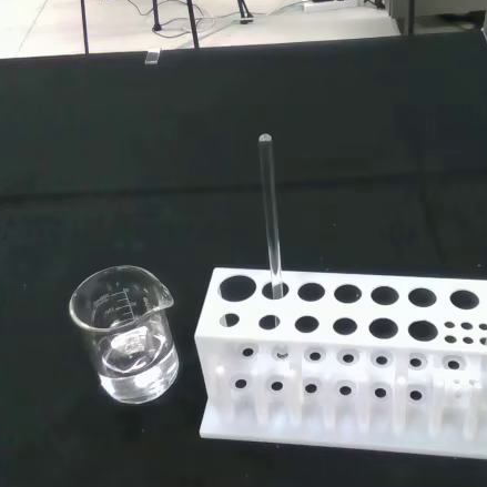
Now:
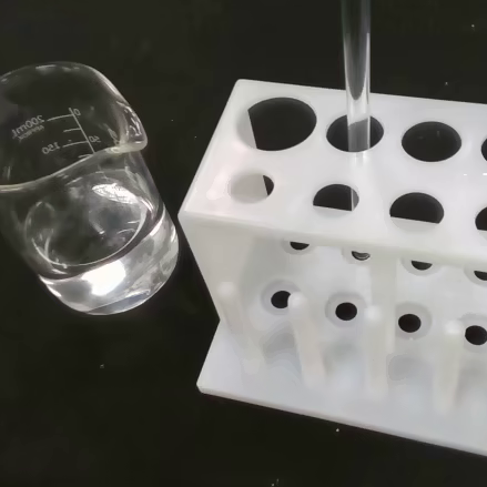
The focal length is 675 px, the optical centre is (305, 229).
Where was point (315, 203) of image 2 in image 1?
[260, 324]
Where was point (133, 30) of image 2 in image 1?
[131, 236]
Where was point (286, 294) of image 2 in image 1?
[243, 381]
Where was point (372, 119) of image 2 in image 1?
[283, 283]
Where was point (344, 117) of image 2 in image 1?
[270, 283]
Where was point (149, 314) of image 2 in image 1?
[163, 402]
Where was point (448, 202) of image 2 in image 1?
[320, 319]
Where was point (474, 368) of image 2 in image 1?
[344, 407]
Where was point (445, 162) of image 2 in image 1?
[318, 301]
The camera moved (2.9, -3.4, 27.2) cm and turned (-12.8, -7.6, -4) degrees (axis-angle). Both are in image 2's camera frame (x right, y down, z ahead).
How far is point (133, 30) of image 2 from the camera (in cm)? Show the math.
In image 1: (131, 236)
Lens distortion: small
Corrected for the turn = (131, 236) rotated by (12.8, 7.6, 4) degrees = (226, 75)
Parallax in x = 226 − 133 = 93 px
Pixels from centre = 226 − 305 = -79 px
Depth = (focal length × move right − pixels from centre × move ahead) / parallax = (675 × 2.9 − (-79) × 27.2) / 93 = (1957.5 − (-2148.8)) / 93 = 4106.3 / 93 = 44.2 cm
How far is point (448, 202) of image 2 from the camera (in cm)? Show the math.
In image 1: (320, 319)
Lens distortion: small
Corrected for the turn = (320, 319) rotated by (12.8, 7.6, 4) degrees = (409, 172)
Parallax in x = 409 − 448 = -39 px
Pixels from centre = 409 − 305 = 104 px
Depth = (focal length × move right − pixels from centre × move ahead) / parallax = (675 × 2.9 − 104 × 27.2) / (-39) = (1957.5 − 2828.8) / (-39) = -871.3 / (-39) = 22.3 cm
